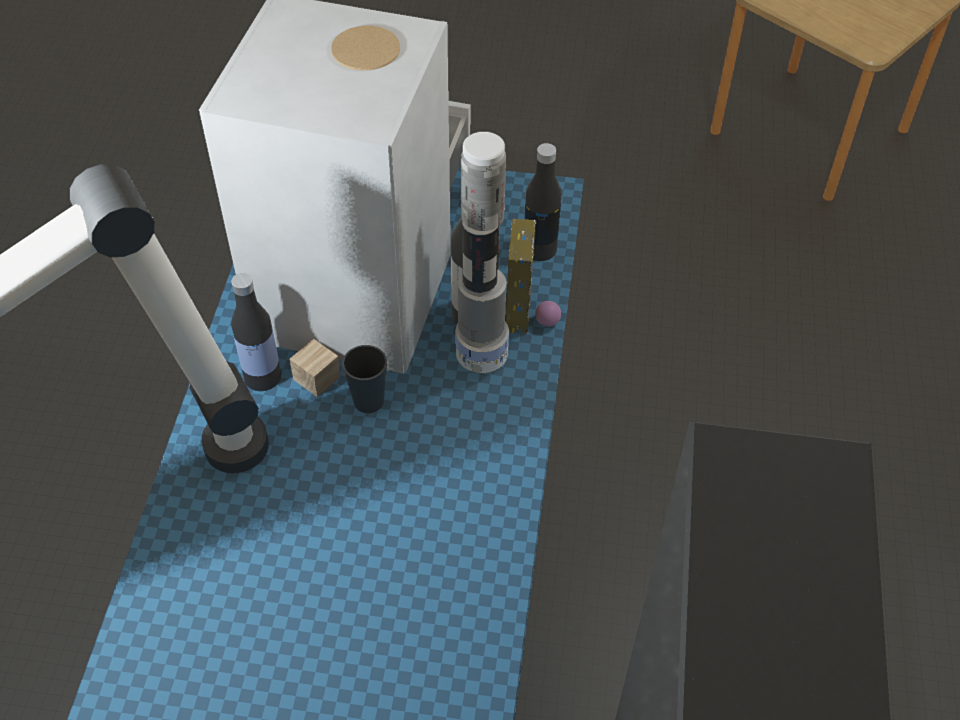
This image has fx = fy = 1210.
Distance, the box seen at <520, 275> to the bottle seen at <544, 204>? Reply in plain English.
In the real scene, the box seen at <520, 275> and the bottle seen at <544, 204> are separated by 17cm, point to point.
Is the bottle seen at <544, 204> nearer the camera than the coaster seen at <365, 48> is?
No
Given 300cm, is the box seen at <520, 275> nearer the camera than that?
Yes
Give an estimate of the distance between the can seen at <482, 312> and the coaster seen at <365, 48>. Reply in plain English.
The segment joining the can seen at <482, 312> and the coaster seen at <365, 48> has a length of 43cm.
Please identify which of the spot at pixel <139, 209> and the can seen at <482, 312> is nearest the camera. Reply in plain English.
Between the can seen at <482, 312> and the spot at pixel <139, 209>, the nearer to the camera turns out to be the spot at pixel <139, 209>.
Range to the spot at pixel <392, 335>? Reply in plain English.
The spot at pixel <392, 335> sits 189cm from the camera.
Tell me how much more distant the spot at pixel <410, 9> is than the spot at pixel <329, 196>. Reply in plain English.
Depth-wise, the spot at pixel <410, 9> exceeds the spot at pixel <329, 196> by 210cm.
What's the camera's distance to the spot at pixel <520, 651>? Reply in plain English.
The z-distance from the camera to the spot at pixel <520, 651> is 167cm.
